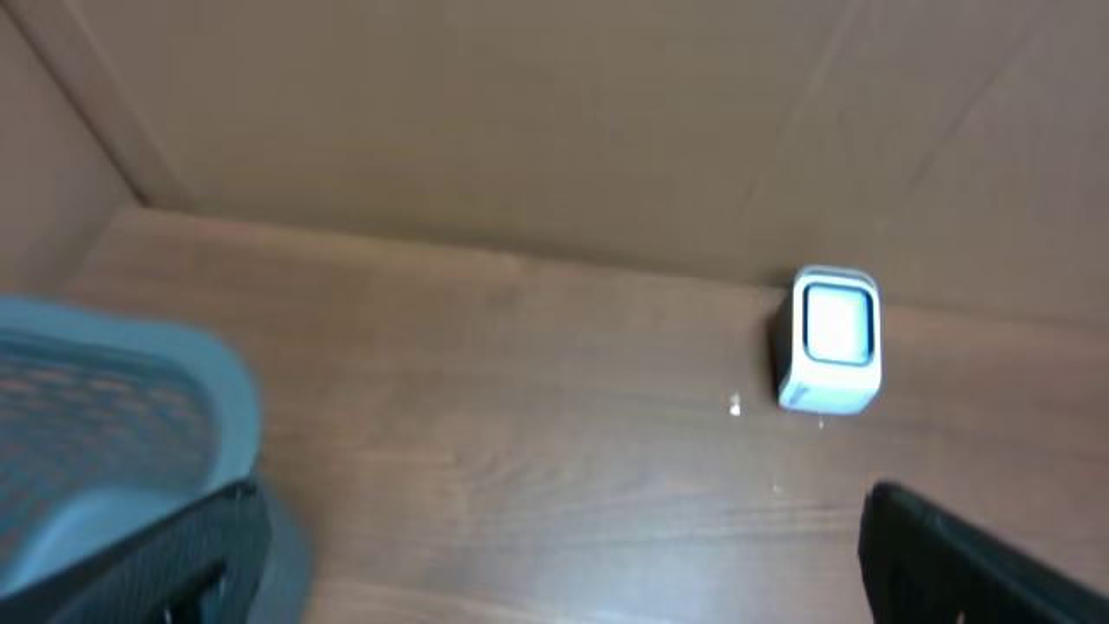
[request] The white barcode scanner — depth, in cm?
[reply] 56.2 cm
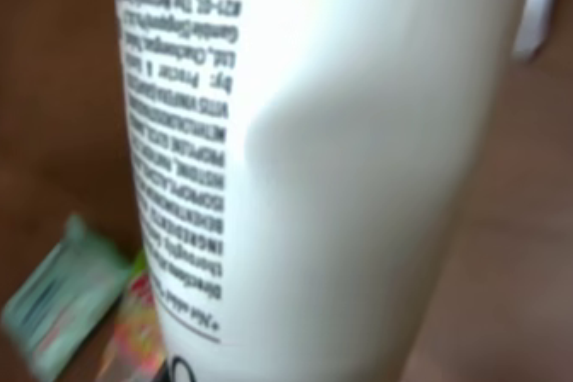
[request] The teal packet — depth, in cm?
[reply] 43.2 cm
